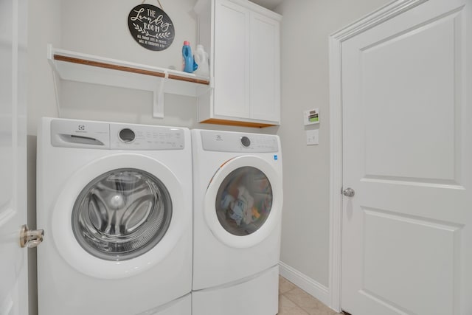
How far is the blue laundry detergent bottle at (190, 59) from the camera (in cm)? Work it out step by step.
Edges: (188, 41), (190, 73)
True size ≈ 25.3 cm
Size in pixels = sqrt((190 - 188)^2 + (73 - 41)^2) = 32 px
Focal length ≈ 220 px
Distance = focal length * true size / size in pixels = 220 * 25.3 / 32 = 173.9 cm
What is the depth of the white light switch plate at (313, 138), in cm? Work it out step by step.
Edges: (312, 129), (312, 145)
True size ≈ 12.5 cm
Size in pixels = 145 - 129 = 16 px
Distance = focal length * true size / size in pixels = 220 * 12.5 / 16 = 171.9 cm
